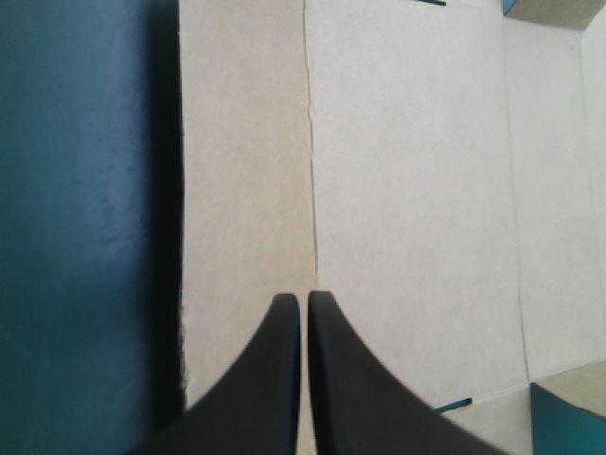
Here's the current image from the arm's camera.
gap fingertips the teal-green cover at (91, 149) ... 158 mm
